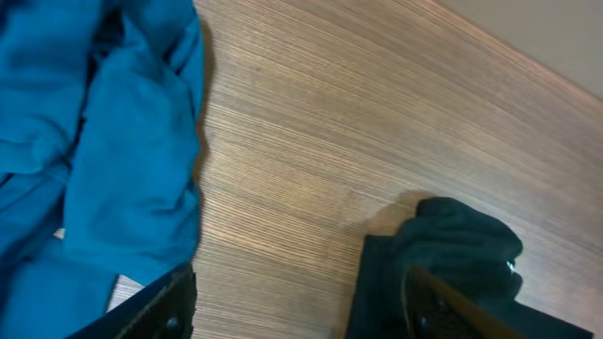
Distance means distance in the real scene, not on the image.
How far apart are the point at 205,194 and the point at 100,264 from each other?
0.111 metres

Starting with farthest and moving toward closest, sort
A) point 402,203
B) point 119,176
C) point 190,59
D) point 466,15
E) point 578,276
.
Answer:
point 578,276 > point 466,15 > point 402,203 > point 190,59 > point 119,176

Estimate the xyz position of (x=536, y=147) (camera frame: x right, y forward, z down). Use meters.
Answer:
(0.340, 0.439, -0.033)

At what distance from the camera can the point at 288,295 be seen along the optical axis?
33.2 cm

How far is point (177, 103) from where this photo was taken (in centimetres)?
27.7

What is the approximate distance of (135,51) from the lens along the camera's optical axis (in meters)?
0.243

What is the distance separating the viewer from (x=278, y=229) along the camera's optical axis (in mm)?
334

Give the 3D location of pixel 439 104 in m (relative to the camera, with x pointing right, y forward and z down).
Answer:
(0.180, 0.399, -0.087)

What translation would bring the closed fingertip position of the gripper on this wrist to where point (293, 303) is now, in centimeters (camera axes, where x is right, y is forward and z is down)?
(-0.9, 23.7, 11.2)

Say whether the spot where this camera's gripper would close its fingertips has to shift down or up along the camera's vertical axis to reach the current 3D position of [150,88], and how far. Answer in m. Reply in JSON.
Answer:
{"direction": "up", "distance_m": 0.103}

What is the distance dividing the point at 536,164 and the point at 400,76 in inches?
9.67

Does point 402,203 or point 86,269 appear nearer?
point 86,269

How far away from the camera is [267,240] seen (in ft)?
1.081

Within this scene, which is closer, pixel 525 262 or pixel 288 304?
pixel 288 304

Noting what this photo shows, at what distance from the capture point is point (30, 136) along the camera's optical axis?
0.805ft

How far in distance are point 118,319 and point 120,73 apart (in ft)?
0.785

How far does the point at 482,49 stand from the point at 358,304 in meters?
0.381

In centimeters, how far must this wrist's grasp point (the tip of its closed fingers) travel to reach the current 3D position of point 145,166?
23.0

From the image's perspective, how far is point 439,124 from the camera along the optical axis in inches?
15.64

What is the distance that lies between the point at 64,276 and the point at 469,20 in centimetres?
56.0

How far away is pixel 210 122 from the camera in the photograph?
32.2cm

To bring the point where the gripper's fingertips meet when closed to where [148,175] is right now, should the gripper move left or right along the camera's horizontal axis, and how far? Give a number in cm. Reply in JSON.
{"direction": "left", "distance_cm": 13.9}

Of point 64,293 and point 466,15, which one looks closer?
point 64,293

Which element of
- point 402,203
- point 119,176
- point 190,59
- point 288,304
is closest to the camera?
point 119,176

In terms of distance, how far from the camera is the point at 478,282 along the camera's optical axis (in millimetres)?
346

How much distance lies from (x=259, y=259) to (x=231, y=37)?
0.243m

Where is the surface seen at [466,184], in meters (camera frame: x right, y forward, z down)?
(0.218, 0.403, 0.019)
